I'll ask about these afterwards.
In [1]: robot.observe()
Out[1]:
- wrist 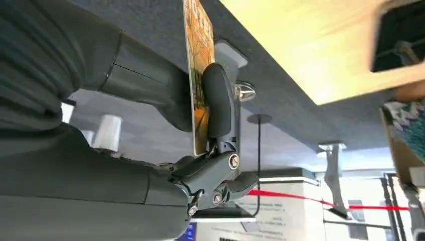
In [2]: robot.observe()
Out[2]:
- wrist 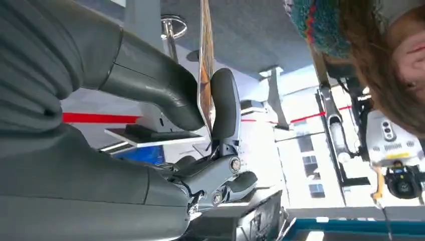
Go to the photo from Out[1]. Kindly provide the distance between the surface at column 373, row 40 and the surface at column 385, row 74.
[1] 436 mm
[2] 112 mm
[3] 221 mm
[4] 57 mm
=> 2
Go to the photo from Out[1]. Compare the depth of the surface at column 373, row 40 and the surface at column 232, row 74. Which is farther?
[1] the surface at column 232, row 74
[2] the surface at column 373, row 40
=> 1
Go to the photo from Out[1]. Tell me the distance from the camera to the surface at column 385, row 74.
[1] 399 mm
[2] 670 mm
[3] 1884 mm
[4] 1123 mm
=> 1
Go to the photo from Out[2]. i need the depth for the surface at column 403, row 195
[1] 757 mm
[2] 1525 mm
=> 2
